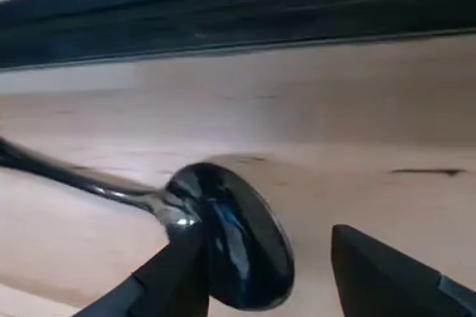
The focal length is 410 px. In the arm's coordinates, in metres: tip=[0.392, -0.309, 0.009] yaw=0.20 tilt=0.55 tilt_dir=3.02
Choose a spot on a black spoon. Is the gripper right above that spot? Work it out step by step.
Black spoon: at (224, 245)
Where the gripper would land: (291, 232)
Error right in the image ~ -0.015 m
Error up in the image ~ -0.003 m
Image right, in the arm's axes = (cos(yaw), sin(yaw)) = (cos(0.20), sin(0.20)) = (0.980, 0.199)
Image up, in the arm's axes = (-sin(yaw), cos(yaw)) = (-0.199, 0.980)
Move = error right * image right + error up * image up = -0.015 * (0.980, 0.199) + (-0.003) * (-0.199, 0.980) = (-0.014, -0.006) m
Goal = tip + move = (0.392, -0.309) + (-0.014, -0.006) = (0.378, -0.315) m
Length of the move = sqrt((-0.014)**2 + (-0.006)**2) = 0.015 m
Lined up (within 0.02 m)? 0.015 < 0.02, so yes
